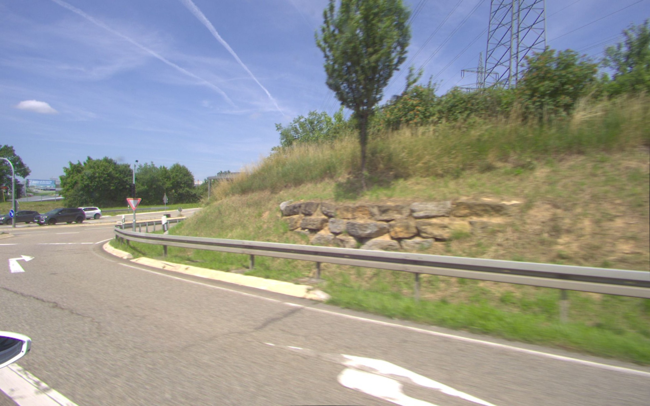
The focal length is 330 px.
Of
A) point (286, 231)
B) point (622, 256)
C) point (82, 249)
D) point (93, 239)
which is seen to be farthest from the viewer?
point (93, 239)

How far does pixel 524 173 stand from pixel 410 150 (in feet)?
11.8

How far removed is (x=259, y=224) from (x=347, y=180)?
11.7 feet

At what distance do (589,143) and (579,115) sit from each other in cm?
88

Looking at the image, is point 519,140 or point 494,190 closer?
point 494,190

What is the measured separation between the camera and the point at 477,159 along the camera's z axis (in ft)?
29.6

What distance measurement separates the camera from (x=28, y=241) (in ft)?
56.0

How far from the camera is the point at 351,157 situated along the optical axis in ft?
39.5

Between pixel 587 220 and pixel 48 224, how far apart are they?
123 feet

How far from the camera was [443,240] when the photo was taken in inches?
300

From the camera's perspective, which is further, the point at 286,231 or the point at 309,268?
the point at 286,231

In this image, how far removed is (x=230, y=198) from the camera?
17166 mm

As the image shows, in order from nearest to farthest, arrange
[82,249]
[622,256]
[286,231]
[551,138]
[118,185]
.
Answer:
[622,256], [551,138], [286,231], [82,249], [118,185]

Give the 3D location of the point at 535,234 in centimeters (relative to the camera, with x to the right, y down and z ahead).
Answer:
(422, 50, 669)

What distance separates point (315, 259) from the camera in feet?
21.6

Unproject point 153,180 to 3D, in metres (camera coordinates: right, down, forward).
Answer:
(-35.83, -5.74, 69.45)

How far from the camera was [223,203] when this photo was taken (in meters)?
17.2

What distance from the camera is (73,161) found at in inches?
2411

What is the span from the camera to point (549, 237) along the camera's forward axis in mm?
6569

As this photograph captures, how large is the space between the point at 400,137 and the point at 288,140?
46.1 ft

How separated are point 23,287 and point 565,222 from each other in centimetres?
1087

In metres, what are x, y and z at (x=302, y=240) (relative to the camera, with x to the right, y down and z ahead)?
(-0.68, 0.89, 9.88)
